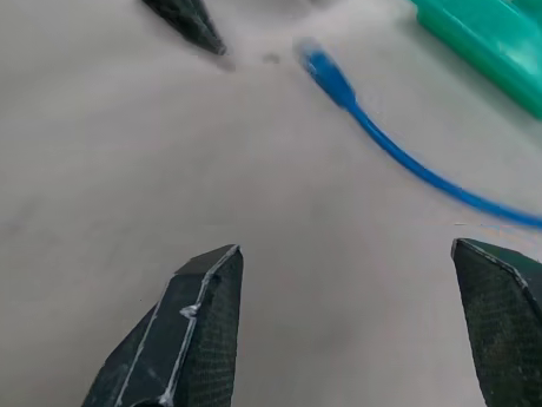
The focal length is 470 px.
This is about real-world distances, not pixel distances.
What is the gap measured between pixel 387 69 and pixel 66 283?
0.566 feet

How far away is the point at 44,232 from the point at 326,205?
0.330 feet

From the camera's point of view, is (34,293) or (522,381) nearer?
(522,381)

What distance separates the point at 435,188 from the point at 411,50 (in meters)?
0.088

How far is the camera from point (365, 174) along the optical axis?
0.630ft

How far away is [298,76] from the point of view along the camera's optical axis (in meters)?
0.219

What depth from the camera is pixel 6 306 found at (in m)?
0.150

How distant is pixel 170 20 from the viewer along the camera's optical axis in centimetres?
21.3

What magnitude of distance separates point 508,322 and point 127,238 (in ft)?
0.422

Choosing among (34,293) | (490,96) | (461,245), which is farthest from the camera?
(490,96)

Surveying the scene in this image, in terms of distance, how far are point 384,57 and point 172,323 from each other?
0.663 feet

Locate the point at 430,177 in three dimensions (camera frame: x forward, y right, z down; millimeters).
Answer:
(196, 69, -11)

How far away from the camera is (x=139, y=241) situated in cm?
16.5

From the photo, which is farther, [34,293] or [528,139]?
[528,139]

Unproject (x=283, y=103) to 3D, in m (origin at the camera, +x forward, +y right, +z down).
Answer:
(0.208, 0.006, -0.045)

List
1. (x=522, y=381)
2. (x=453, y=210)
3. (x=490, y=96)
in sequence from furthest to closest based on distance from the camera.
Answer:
(x=490, y=96) → (x=453, y=210) → (x=522, y=381)

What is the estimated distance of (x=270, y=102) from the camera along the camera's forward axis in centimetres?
20.8

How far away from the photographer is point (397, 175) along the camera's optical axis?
0.194 meters

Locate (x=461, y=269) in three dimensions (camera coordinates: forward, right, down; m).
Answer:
(0.096, 0.040, 0.014)

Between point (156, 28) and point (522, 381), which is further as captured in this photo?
point (156, 28)

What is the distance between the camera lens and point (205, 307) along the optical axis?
74mm

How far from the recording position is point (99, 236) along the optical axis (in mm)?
166
